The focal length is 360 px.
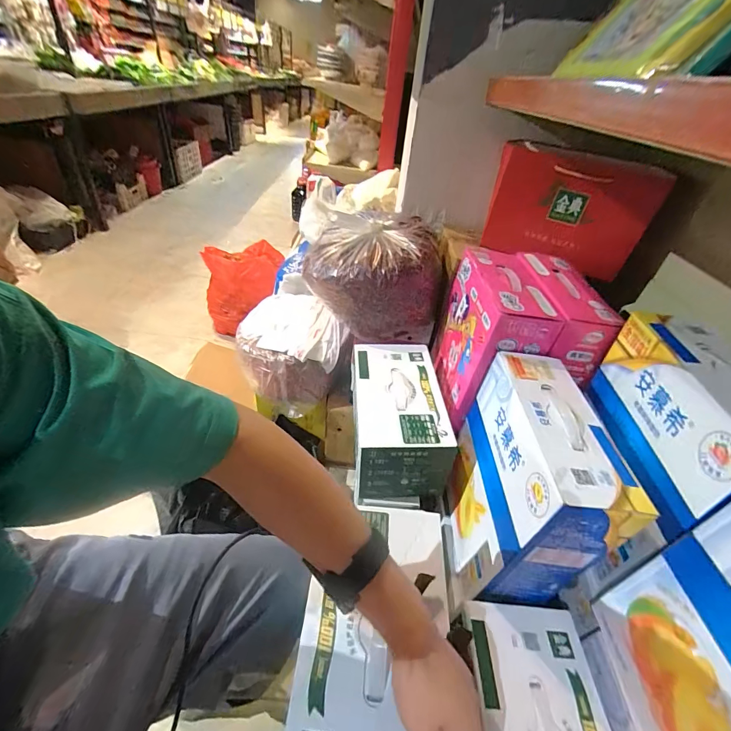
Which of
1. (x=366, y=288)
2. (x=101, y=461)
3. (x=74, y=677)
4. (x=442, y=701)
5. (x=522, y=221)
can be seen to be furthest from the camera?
(x=522, y=221)

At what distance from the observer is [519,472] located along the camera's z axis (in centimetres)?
46.1

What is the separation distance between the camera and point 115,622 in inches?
15.02

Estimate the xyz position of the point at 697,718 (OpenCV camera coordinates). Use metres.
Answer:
(0.325, 0.345, 0.351)

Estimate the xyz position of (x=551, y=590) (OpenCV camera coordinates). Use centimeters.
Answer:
(25.9, 31.4, 50.1)

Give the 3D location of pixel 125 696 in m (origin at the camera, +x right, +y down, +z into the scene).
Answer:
(-0.237, 0.326, 0.353)

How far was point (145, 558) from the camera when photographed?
1.390ft

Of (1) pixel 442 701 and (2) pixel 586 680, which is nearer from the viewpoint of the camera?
(1) pixel 442 701

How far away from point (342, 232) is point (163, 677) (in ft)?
2.60

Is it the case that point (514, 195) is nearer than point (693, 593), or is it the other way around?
point (693, 593)

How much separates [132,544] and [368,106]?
217.6 cm

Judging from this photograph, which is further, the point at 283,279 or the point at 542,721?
the point at 283,279

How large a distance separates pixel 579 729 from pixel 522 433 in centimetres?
34.5

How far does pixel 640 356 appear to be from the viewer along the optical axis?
0.50 m

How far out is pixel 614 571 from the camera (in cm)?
49.2

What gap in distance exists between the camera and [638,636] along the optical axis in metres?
0.42

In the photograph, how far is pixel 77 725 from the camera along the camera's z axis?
0.33m

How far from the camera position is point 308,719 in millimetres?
332

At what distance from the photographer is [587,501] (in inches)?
14.67

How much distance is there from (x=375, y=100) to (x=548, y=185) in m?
1.50

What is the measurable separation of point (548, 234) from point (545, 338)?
348 millimetres

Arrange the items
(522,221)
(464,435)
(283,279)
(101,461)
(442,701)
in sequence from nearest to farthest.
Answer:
(101,461) < (442,701) < (464,435) < (522,221) < (283,279)

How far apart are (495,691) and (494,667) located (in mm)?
23
